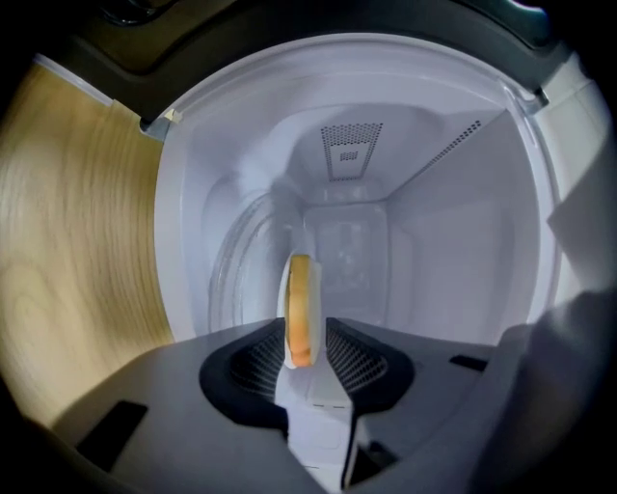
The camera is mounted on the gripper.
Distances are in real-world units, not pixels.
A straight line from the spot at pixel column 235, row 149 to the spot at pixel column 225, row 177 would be 0.021 m long.
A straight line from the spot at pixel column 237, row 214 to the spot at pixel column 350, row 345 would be 0.116 m long.
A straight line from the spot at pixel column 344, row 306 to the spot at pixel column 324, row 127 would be 0.328 m long.
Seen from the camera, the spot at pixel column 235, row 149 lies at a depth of 0.083 m.
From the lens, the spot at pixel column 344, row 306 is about 0.317 m away.
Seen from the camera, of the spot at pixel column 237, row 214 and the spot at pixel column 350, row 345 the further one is the spot at pixel column 237, row 214.
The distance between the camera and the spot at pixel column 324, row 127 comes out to 0.106 m.
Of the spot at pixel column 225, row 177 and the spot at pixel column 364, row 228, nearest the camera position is the spot at pixel column 225, row 177.
